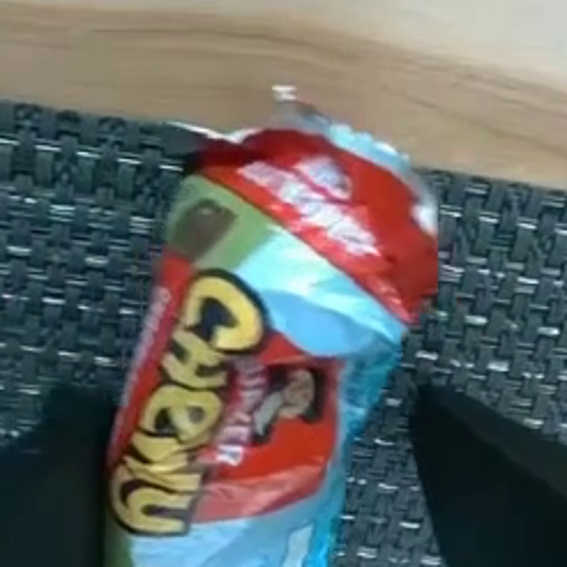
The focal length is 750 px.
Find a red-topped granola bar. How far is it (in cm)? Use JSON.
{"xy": [252, 432], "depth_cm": 8.1}
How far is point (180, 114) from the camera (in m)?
0.095
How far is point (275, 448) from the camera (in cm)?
8.2
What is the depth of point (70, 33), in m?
0.091
